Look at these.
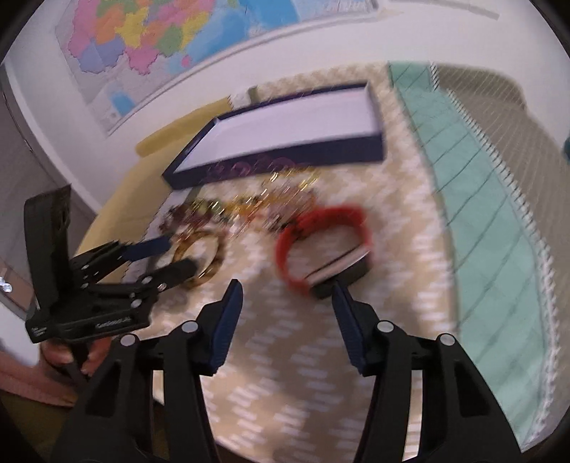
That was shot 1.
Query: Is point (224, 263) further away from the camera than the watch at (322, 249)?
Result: Yes.
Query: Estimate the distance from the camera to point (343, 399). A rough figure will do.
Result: Around 9 cm.
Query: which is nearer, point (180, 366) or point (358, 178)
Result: Point (180, 366).
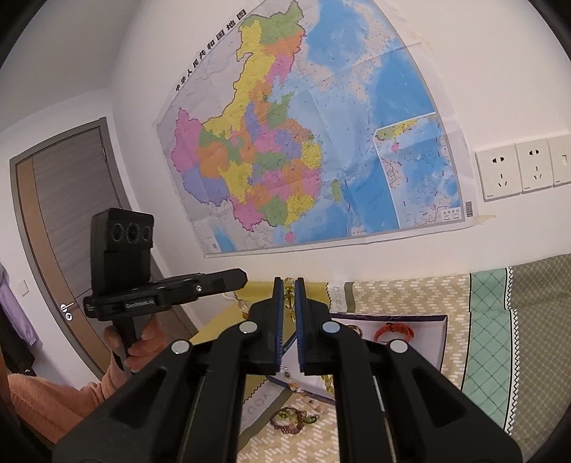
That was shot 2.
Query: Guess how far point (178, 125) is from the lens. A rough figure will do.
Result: Around 66 cm.
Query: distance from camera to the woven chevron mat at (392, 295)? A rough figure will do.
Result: Around 42 cm.
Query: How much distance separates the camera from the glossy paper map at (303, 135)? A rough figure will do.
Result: Around 42 cm.
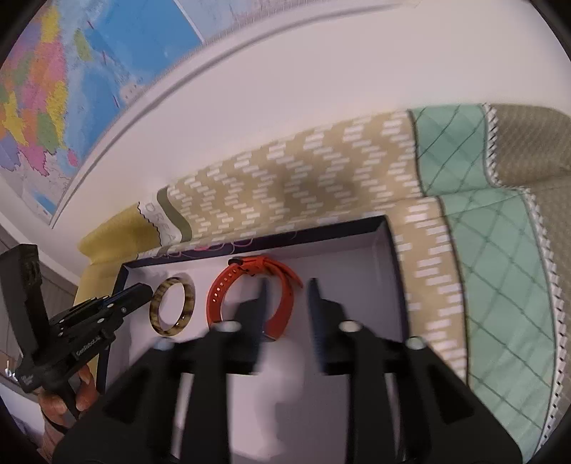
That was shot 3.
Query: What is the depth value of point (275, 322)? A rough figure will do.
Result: Around 13 cm.
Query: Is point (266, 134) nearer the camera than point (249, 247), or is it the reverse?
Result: Point (249, 247).
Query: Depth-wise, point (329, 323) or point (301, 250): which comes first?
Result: Point (329, 323).
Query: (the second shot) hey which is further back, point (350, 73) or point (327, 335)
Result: Point (350, 73).
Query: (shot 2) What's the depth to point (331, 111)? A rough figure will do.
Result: Around 37 cm.
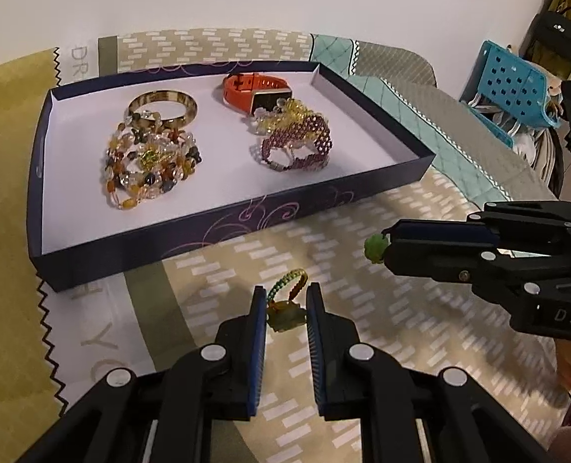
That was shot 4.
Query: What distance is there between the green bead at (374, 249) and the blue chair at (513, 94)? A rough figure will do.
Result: Around 85 cm.
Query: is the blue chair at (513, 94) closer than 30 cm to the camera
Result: No.
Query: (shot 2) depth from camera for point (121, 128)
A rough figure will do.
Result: Around 107 cm.
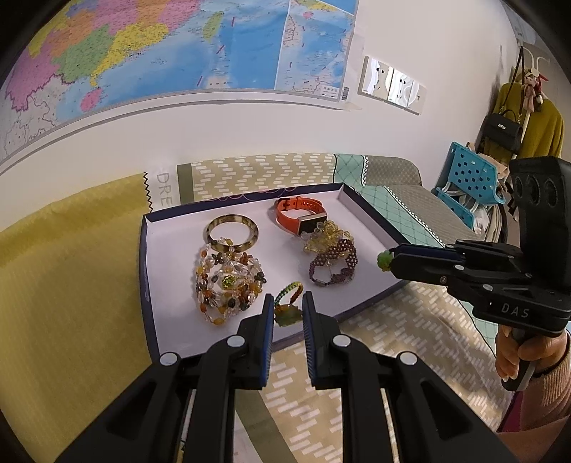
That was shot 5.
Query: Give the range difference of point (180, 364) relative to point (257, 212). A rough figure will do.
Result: Around -22 cm.
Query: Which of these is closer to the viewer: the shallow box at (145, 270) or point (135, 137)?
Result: The shallow box at (145, 270).
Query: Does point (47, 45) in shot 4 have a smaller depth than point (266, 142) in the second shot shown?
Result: Yes.
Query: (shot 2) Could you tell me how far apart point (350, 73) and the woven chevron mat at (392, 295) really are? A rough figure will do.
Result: Around 45 cm.
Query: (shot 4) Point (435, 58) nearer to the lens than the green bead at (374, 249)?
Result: No.
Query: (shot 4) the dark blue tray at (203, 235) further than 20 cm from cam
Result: No.
